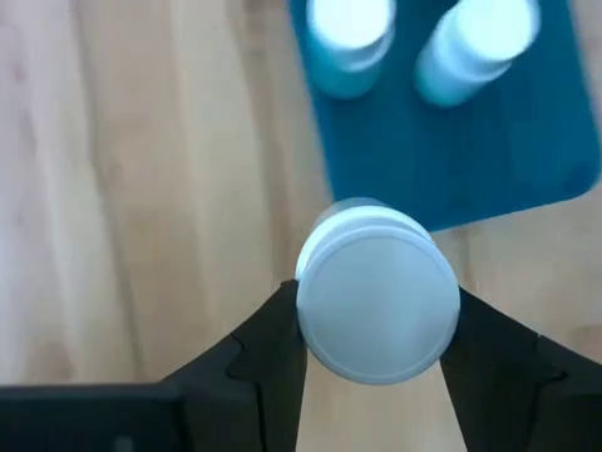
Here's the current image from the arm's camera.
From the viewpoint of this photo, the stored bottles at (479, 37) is 7 in away.
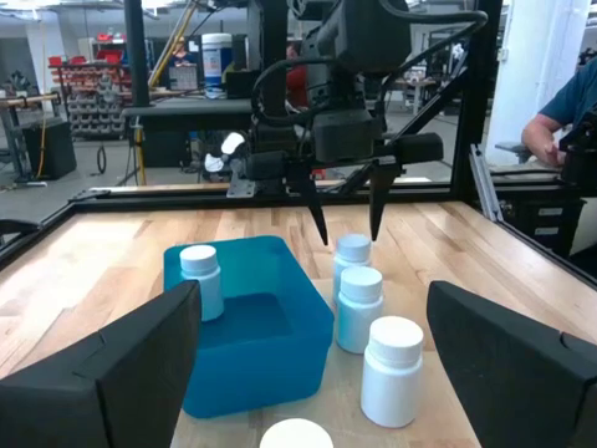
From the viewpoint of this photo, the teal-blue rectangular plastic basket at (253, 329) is 16 in away.
